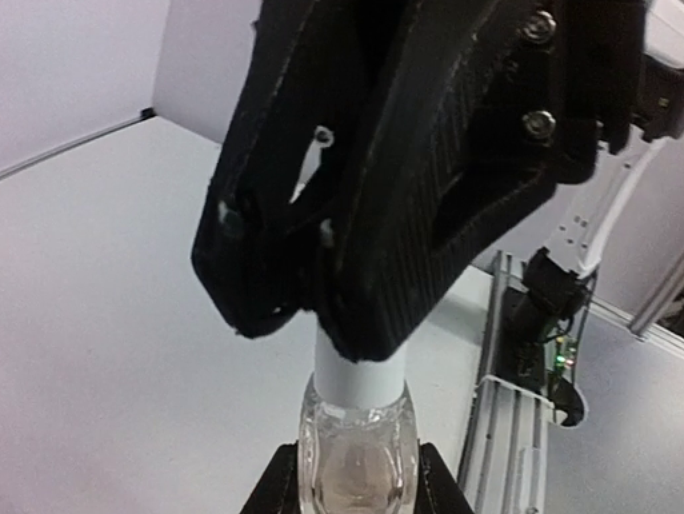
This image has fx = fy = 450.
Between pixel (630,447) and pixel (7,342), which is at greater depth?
Pixel (630,447)
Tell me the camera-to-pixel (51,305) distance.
0.417 m
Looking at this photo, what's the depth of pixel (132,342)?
0.423 m
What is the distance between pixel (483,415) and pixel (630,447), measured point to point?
0.230 m
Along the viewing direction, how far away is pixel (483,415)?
0.476 m
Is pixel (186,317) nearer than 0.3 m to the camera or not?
No
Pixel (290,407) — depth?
0.427 m
